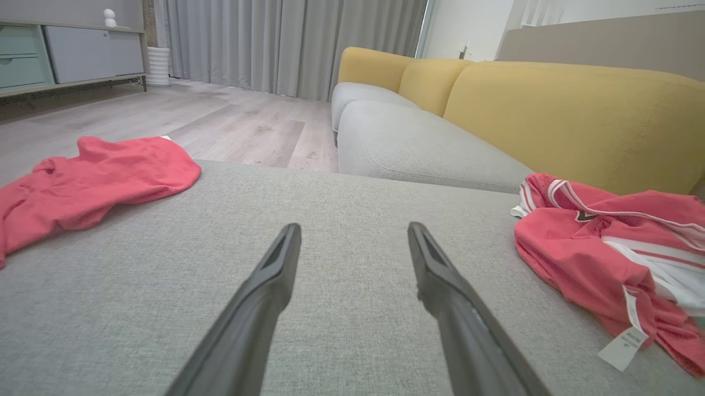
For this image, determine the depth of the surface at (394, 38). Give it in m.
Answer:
around 3.304m
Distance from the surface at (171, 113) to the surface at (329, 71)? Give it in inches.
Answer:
around 82.8in
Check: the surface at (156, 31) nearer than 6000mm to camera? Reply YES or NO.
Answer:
YES
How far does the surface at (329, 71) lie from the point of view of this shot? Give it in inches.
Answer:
around 134.8in
